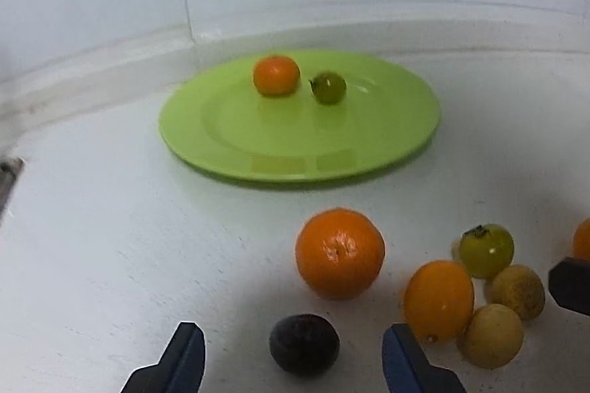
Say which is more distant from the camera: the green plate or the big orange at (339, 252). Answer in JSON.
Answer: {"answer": "green plate"}
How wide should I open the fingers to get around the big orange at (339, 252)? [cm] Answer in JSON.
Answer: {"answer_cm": 3.9}
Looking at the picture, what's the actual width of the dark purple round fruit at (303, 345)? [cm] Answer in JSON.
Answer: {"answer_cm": 2.8}
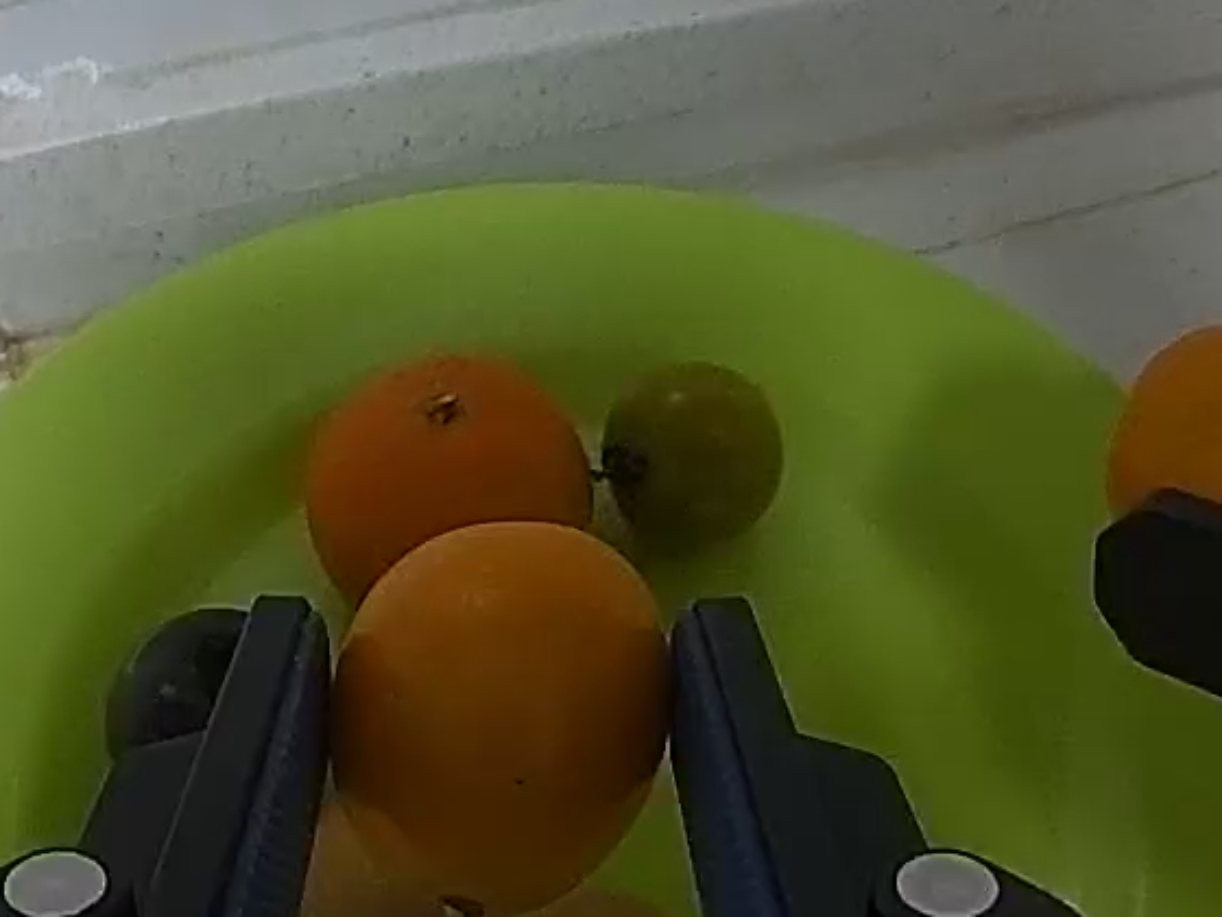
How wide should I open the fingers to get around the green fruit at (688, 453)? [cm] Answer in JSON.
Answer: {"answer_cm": 2.7}
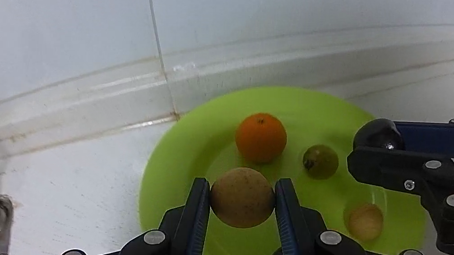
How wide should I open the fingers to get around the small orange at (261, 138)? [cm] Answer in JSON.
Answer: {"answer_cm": 4.0}
